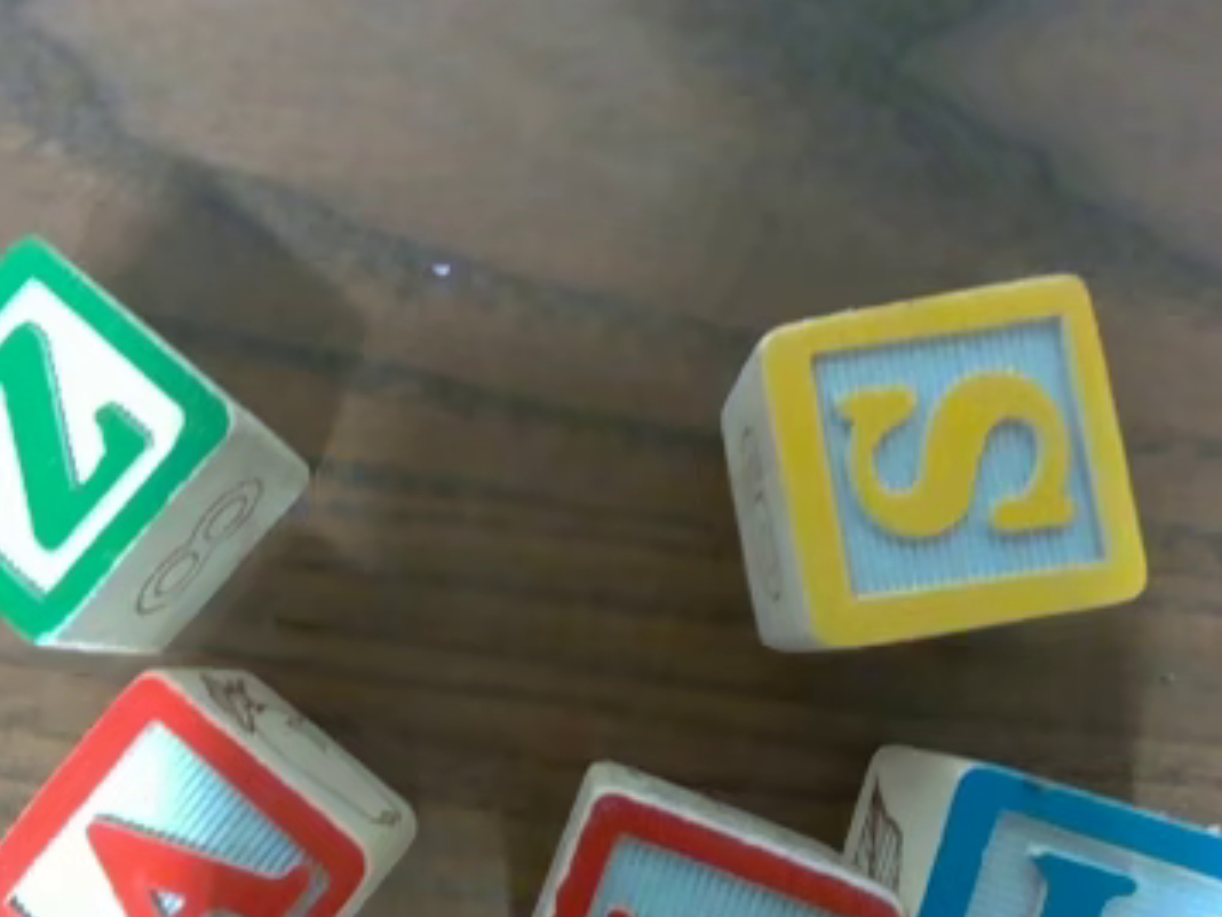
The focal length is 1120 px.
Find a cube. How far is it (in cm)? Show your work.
Location: (928, 468)
Opposite edges: (899, 306), (957, 631)
Size in the image = √((957 - 899)² + (631 - 306)²) = 330 px
True size ≈ 3.0 cm
Depth = focal length · true size / size in the image = 1120 · 3.0 / 330 = 10.2 cm
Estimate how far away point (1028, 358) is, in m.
0.099
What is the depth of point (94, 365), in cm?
10.6
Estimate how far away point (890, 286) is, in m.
0.130
